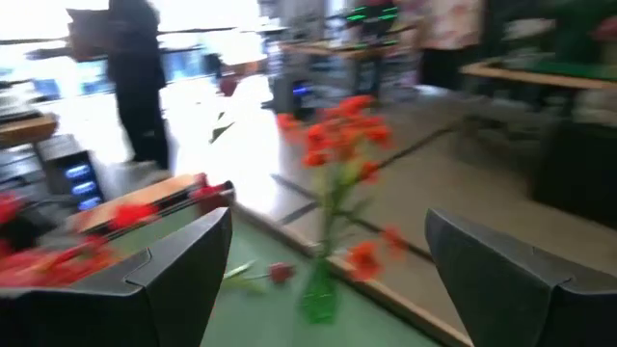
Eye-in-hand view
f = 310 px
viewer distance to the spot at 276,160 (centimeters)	296.5
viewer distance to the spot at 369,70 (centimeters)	372.2
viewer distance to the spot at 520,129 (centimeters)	262.4
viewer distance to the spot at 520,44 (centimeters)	236.3
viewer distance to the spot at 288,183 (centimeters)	256.3
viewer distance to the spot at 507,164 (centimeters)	278.0
